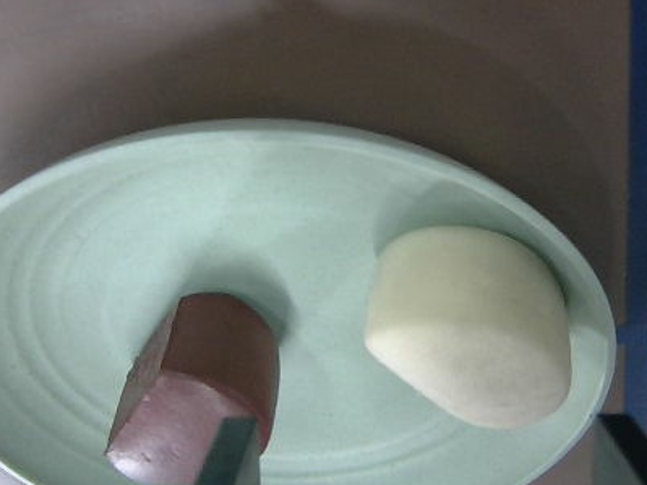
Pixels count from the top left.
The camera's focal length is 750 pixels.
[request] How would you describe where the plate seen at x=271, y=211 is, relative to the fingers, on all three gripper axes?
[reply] The move that takes the tool tip to the plate, in its own frame, is 38 millimetres to the left, 44 millimetres up and 49 millimetres forward.
